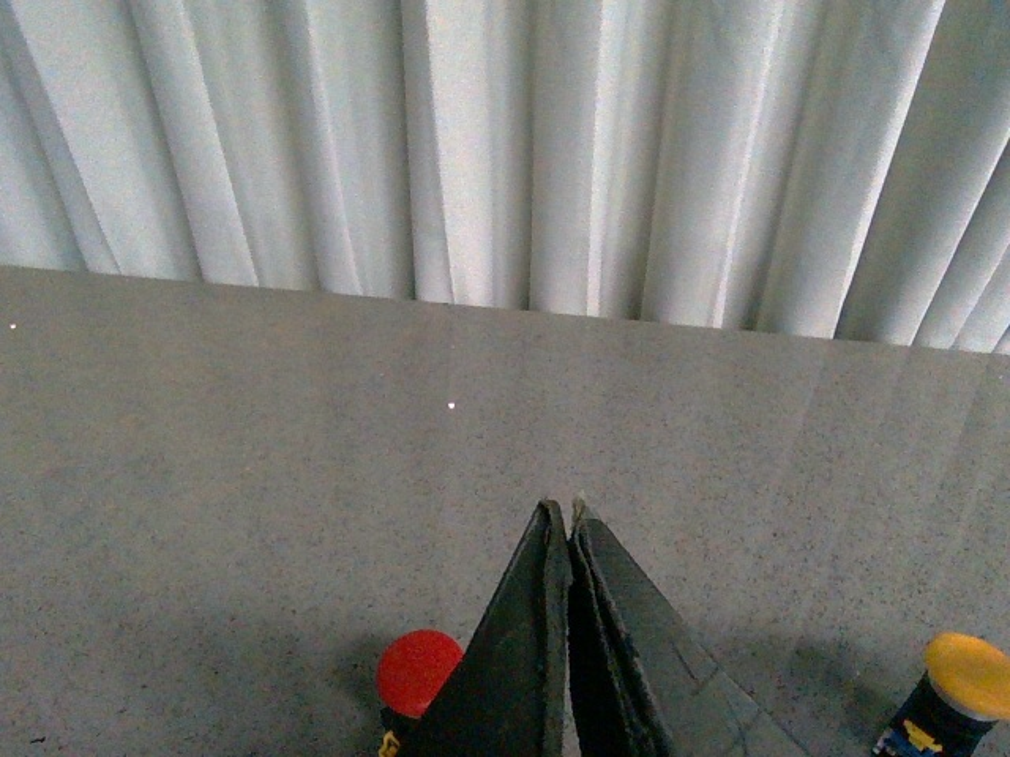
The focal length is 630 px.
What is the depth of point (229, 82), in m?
0.652
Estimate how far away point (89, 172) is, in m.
0.718
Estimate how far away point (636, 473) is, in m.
0.491
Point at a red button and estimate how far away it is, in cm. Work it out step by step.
Position in the image: (418, 671)
Edges: (387, 706), (440, 631)
Apparent span = √((440 - 387)² + (706 - 631)²) = 92 px
Actual span ≈ 3.7 cm
Distance from the camera = focal length · actual span / apparent span = 630 · 3.7 / 92 = 25.3 cm
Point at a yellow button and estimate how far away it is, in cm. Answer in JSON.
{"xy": [966, 680], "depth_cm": 26.2}
